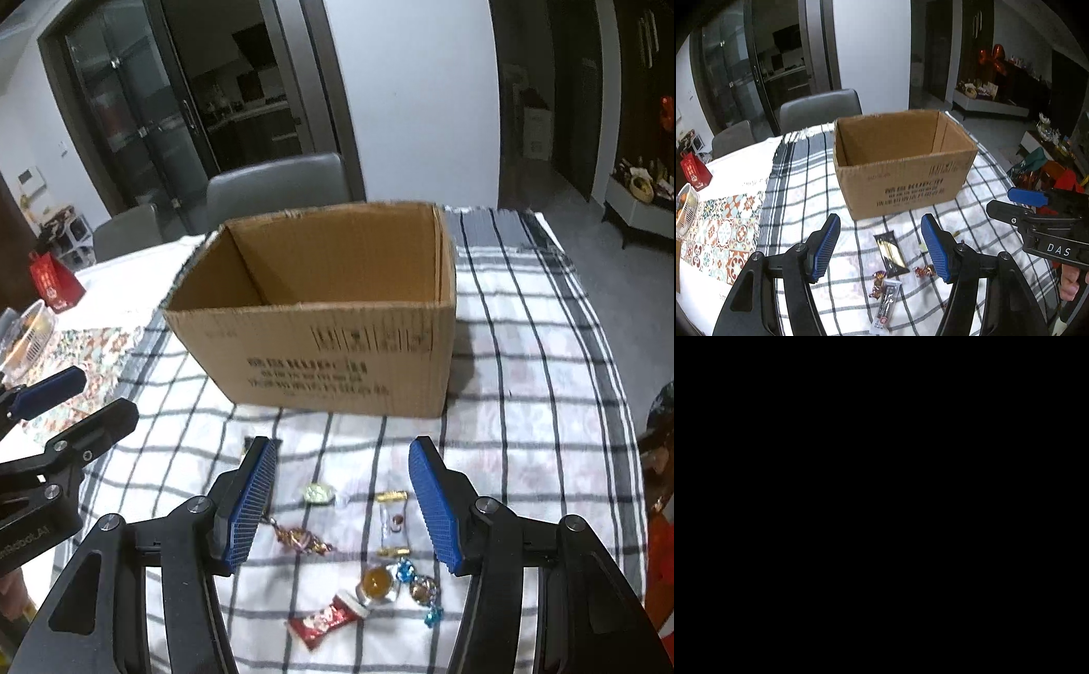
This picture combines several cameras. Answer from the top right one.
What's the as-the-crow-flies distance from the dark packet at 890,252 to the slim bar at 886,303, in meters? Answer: approx. 0.097 meters
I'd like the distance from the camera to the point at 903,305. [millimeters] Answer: approx. 200 millimeters
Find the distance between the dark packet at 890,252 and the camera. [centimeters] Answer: approx. 26.9 centimeters
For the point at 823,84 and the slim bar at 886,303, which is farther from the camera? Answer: the point at 823,84
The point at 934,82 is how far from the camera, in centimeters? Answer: approx. 260.0 centimeters
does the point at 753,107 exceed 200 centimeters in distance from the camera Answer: no
